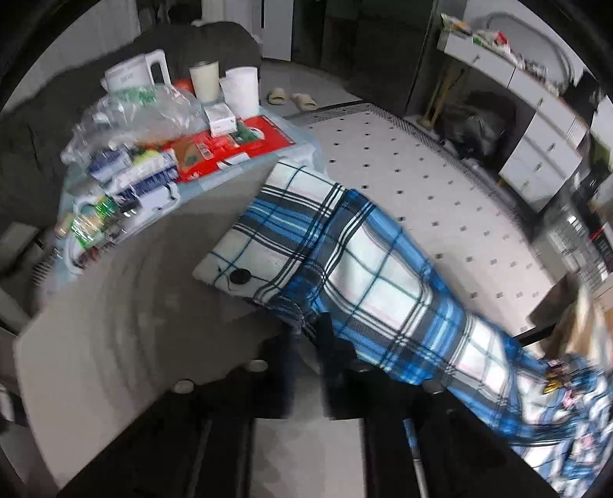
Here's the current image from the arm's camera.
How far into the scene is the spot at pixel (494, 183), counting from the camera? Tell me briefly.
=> The distance between the lens and the spot at pixel (494, 183) is 98.9 centimeters.
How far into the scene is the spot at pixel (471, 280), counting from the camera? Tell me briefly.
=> The distance between the lens and the spot at pixel (471, 280) is 65.0 centimeters.
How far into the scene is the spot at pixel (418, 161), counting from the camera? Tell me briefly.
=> The distance between the lens and the spot at pixel (418, 161) is 98.4 centimeters.
